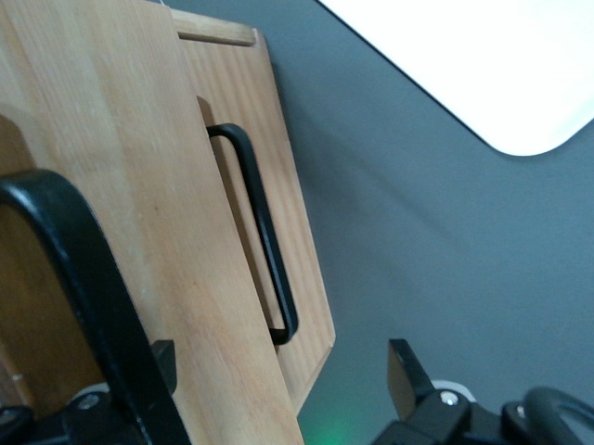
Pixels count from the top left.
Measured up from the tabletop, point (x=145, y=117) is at two hundred six millimetres.
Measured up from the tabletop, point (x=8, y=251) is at two hundred seventy-three millimetres.
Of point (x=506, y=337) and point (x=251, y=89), point (x=506, y=337) is lower.
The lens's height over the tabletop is three hundred twenty-six millimetres.
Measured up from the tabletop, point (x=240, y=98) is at seventy millimetres.
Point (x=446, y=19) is zero millimetres above the tabletop.
